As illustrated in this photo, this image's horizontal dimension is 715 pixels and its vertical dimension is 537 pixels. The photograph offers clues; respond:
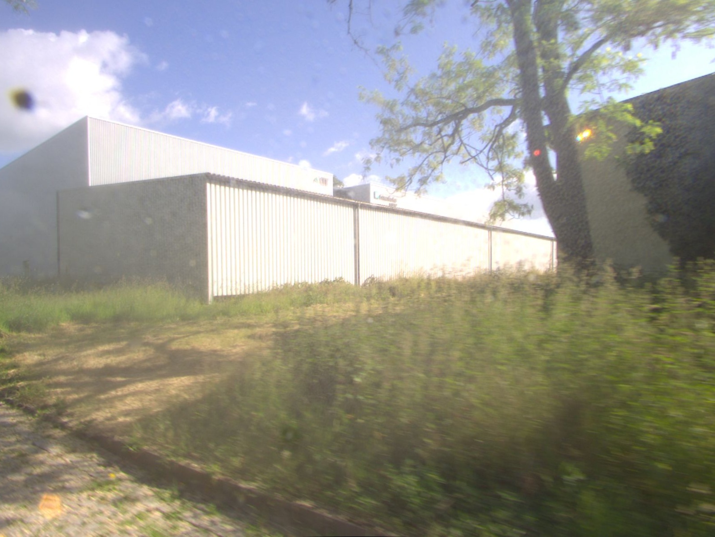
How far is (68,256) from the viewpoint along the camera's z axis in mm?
22672

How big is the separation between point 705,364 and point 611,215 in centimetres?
746

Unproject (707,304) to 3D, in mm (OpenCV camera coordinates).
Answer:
(3605, 359, 4534)

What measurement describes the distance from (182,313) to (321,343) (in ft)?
25.7

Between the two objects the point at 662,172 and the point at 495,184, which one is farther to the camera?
the point at 495,184

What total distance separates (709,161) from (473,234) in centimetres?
2092

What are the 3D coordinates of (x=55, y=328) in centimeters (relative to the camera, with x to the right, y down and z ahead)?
(-726, 138, 1046)

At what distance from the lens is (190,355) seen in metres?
7.17

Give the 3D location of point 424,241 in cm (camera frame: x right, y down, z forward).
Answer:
(379, -147, 2484)

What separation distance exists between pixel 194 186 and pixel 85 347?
8.25 metres

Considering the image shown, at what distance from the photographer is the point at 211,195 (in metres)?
14.5

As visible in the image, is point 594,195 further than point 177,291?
No

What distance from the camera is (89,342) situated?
324 inches

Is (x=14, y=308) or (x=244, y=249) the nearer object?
(x=14, y=308)

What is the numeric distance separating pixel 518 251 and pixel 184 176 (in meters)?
28.6

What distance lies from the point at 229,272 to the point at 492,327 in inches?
489

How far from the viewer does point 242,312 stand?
41.4 ft

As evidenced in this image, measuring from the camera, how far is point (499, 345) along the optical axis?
3.97 meters

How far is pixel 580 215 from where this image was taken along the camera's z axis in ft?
25.9

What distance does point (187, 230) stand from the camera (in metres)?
15.2

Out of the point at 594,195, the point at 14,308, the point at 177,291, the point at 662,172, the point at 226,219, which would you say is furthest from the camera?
the point at 226,219

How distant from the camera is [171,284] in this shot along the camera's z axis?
13187 mm

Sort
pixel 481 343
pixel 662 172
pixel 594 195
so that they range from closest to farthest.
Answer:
pixel 481 343 < pixel 662 172 < pixel 594 195
